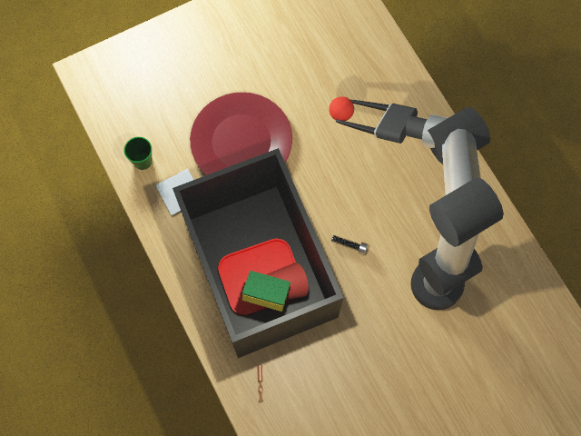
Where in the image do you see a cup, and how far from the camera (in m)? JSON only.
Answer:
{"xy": [139, 153], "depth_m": 2.210}

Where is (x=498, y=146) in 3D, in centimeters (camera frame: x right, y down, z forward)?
(69.7, -23.8, 287.9)

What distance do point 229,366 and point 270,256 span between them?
0.937 feet

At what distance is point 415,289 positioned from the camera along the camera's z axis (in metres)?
2.074

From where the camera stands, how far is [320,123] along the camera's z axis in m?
2.245

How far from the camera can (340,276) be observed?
2.118 m

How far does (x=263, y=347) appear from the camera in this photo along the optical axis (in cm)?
205.7

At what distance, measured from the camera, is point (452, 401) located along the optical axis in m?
2.025

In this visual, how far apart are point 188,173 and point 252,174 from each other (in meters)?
0.230

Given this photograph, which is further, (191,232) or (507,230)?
(507,230)

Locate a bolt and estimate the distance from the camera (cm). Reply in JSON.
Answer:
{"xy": [351, 244], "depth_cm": 211.9}

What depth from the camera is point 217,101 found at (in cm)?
224.1

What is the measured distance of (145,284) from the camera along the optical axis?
2.729 metres

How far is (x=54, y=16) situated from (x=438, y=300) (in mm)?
1770

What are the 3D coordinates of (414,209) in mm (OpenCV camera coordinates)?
(313, -22, 2172)

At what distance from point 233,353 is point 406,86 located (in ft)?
2.733

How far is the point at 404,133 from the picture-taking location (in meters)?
1.968

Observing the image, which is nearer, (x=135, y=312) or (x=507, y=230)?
(x=507, y=230)

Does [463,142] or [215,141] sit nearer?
[463,142]
